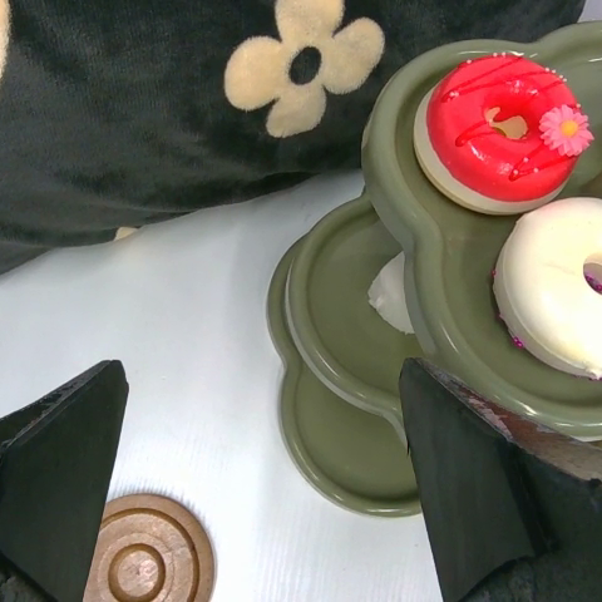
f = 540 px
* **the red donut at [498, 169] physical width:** 7 cm
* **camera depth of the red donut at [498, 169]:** 20 cm
